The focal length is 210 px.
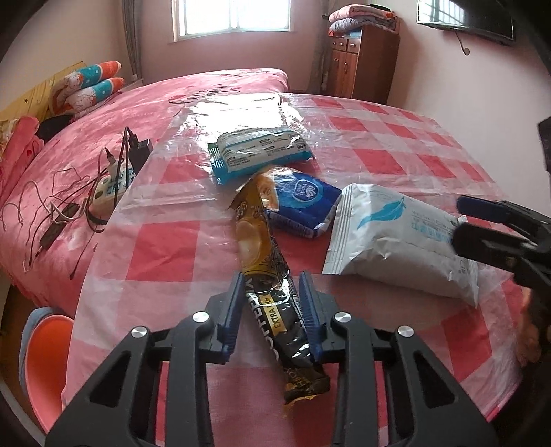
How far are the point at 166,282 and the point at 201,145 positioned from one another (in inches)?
7.41

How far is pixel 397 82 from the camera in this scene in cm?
107.7

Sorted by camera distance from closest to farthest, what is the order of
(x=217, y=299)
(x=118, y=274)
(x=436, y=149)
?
(x=217, y=299) < (x=118, y=274) < (x=436, y=149)

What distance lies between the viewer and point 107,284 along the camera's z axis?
12.2 centimetres

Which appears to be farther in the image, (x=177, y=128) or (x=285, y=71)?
(x=285, y=71)

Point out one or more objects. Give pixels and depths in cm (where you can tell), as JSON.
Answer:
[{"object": "blue-white wrapper", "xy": [258, 151], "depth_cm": 18.9}, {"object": "wooden dresser", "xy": [362, 65], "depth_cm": 109.9}, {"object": "blue feather", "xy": [385, 211], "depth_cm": 13.7}, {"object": "blue tissue pack", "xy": [303, 199], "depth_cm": 15.8}, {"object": "long gold-and-black coffee wrapper", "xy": [265, 275], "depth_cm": 12.1}, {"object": "pink bed", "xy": [86, 138]}]

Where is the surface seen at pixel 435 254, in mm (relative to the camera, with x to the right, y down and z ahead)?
(112, 20, 113)

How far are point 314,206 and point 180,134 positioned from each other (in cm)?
24.3

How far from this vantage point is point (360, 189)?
16.0cm

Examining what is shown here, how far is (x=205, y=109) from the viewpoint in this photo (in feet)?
1.133

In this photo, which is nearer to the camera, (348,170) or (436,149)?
(348,170)

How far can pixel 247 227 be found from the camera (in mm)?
141

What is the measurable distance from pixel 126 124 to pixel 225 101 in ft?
1.835

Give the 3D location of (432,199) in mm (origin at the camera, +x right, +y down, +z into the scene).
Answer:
(181, -28, 187)

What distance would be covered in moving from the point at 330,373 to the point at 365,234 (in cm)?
8.9

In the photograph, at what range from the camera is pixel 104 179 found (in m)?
0.334

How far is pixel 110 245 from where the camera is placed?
0.477 feet

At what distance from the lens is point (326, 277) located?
13.3 cm
